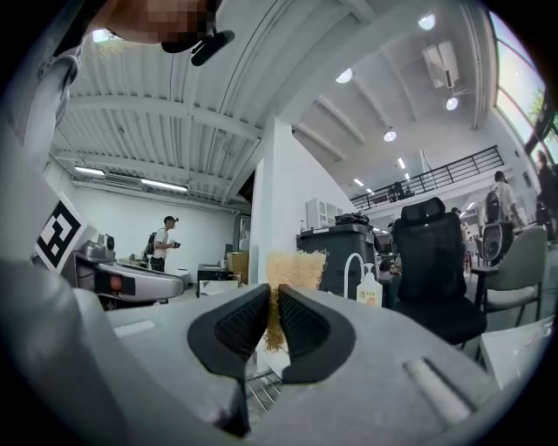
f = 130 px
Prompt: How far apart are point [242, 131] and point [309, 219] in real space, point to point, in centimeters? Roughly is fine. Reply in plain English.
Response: A string stretched from point [242, 131] to point [309, 219] would measure 182 cm.

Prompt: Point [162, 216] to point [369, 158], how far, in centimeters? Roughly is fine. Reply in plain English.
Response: As the crow flies, point [162, 216] to point [369, 158] is 792 cm.

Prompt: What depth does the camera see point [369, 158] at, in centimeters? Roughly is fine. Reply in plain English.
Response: The camera is separated from point [369, 158] by 475 cm.

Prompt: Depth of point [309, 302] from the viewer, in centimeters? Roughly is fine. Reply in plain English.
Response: The camera is separated from point [309, 302] by 7 cm.

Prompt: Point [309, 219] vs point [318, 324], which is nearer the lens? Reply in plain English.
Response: Of point [309, 219] and point [318, 324], the lower depth value goes to point [318, 324].

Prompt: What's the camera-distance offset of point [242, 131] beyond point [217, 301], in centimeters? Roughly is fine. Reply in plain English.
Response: The depth gap between point [217, 301] and the farther point [242, 131] is 150 cm.

